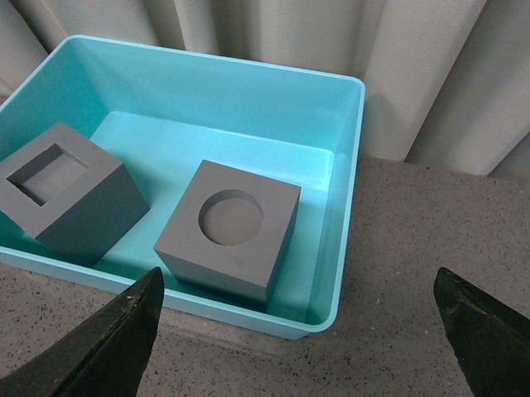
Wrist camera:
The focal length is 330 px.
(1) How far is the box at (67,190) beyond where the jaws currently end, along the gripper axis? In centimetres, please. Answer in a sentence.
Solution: The approach depth from the fingertips to the box at (67,190) is about 16.3 centimetres.
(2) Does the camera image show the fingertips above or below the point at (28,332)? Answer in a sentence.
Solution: The fingertips appear above the point at (28,332) in the camera image.
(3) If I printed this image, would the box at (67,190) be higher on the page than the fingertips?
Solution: Yes.
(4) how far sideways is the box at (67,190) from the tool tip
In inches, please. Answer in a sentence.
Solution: The TCP must translate sideways to align with the box at (67,190), by 6.8 inches to the left.
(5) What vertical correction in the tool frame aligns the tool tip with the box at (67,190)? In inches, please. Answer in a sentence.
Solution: The up/down offset of the box at (67,190) from the tool axis, in the end effector's frame, is 2.3 inches down.
